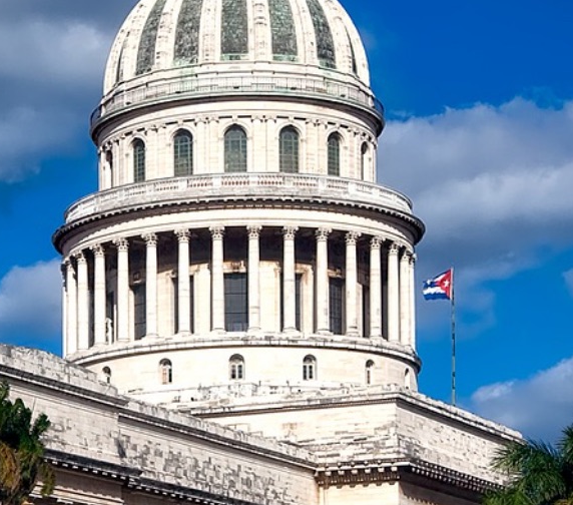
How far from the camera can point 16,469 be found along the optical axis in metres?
71.6

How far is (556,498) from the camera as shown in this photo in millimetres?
72697

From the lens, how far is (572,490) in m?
72.7

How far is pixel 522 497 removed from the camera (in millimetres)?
73400
